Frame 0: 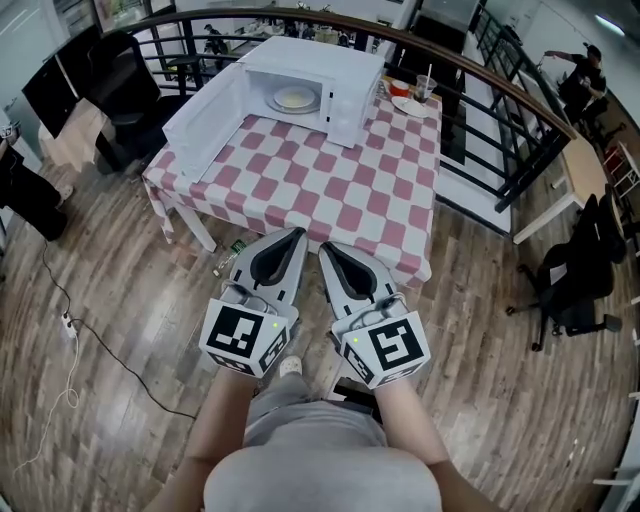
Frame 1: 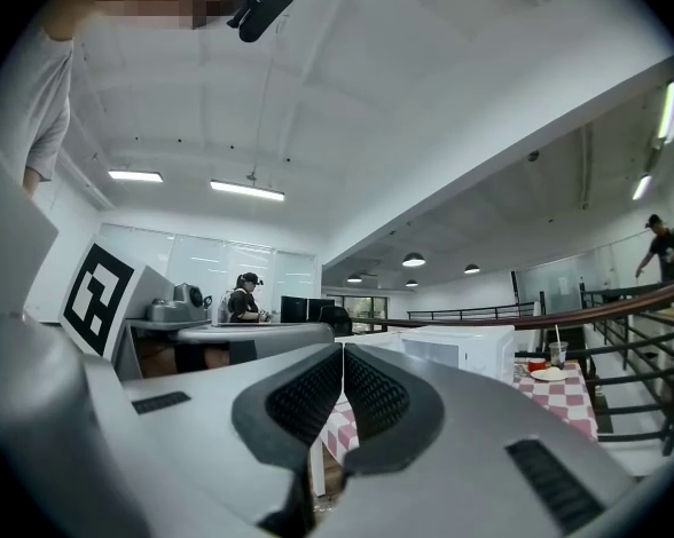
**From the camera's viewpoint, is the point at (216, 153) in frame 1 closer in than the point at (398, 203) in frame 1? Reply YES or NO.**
NO.

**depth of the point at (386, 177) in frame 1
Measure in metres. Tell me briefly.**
The depth is 2.13 meters.

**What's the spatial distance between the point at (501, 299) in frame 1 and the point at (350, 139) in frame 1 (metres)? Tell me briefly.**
I'd say 5.71 meters.

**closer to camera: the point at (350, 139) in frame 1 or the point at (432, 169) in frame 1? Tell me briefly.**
The point at (432, 169) in frame 1 is closer to the camera.

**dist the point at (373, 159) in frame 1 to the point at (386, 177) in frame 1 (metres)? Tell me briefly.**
It comes to 0.64 meters.

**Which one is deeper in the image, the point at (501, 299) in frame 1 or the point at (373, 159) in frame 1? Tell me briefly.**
The point at (501, 299) in frame 1 is the more distant one.

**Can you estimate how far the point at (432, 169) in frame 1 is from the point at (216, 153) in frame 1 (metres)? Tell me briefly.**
The distance is about 3.60 meters.

